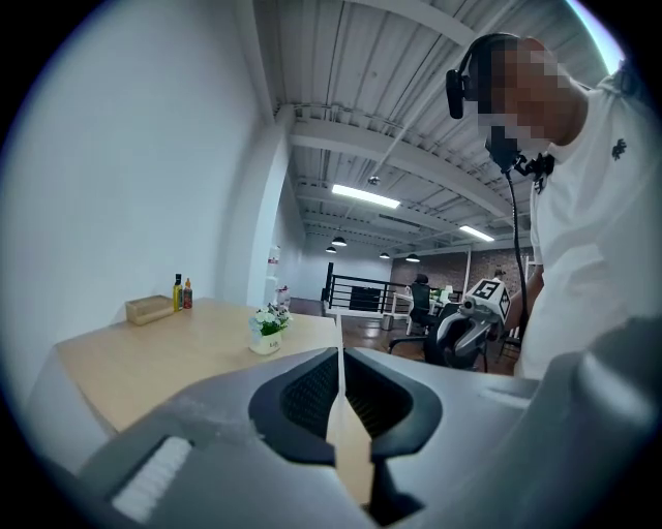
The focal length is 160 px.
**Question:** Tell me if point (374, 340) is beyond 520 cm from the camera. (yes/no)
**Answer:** no

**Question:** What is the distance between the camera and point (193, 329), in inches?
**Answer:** About 19 in.

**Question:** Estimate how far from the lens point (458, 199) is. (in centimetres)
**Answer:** Close to 232 cm.

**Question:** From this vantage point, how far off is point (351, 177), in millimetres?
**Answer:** Looks like 2576 mm.

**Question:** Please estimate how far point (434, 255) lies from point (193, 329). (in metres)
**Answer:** Estimated: 5.50 m.

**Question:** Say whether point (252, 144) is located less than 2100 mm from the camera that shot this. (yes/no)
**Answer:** yes

